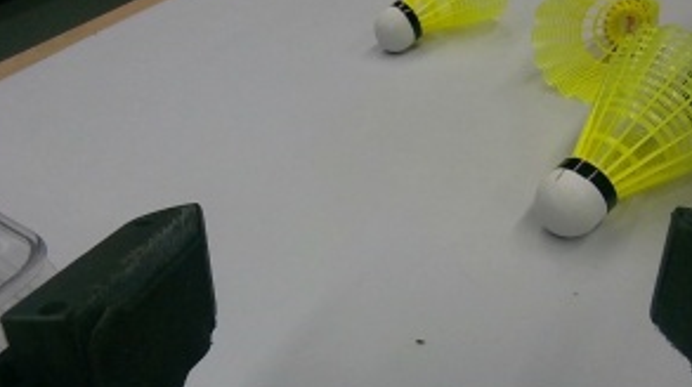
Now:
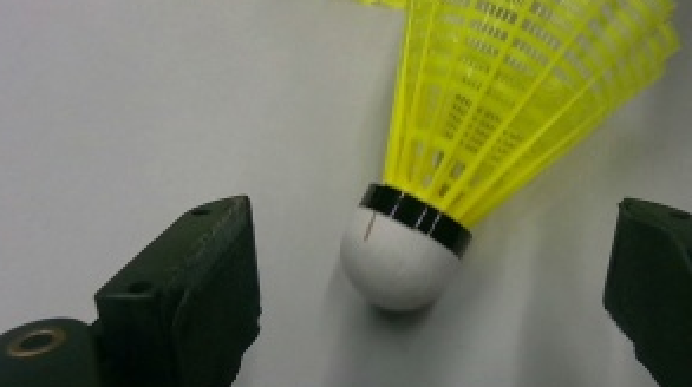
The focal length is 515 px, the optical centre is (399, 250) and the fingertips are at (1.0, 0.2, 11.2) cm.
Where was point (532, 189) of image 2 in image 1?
[657, 200]
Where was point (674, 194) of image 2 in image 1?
out of view
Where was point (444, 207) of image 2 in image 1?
[606, 173]
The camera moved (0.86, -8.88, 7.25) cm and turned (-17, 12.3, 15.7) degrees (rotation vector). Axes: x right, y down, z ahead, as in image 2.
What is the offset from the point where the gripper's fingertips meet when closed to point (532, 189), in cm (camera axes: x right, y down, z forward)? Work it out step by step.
Same point in image 1: (657, 200)
Lens distortion: small
With the camera's turn undone = (657, 200) rotated by (17, -12.3, -15.7) degrees = (504, -8)
Parallax in y = -8 - 189 = -197 px
Pixels from centre = -8 - 250 = -258 px
Depth = (focal length * move down - pixels from centre * move ahead) / parallax = (515 * (-8.88) - (-258) * 7.25) / (-197) = (-4573.2 - (-1870.5)) / (-197) = -2702.7 / (-197) = 13.7 cm
Right of the camera = (x - centre x) * depth / focal length = (532 - 399) * 13.7 / 515 = 3.5 cm
Down from the camera = (y - centre y) * depth / focal length = (189 - 250) * 13.7 / 515 = -1.6 cm
From the fingertips = (right, down, depth) - fingertips = (3.5, -1.6, 13.7) - (1.0, 0.2, 11.2) = (2.5, -1.8, 2.5) cm
Would closing now pinch that exact spot? no
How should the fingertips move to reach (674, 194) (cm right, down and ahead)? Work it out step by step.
Same point in image 1: out of view, so can't triangulate
Estimated depth ~ 13.3 cm
Right of the camera = (x - centre x) * depth / focal length = (674 - 399) * 13.3 / 515 = 7.1 cm
Down from the camera = (y - centre y) * depth / focal length = (194 - 250) * 13.3 / 515 = -1.4 cm
From the fingertips = (right, down, depth) - fingertips = (7.1, -1.4, 13.3) - (1.0, 0.2, 11.2) = (6.1, -1.6, 2.1) cm
Would closing now pinch that exact spot? no
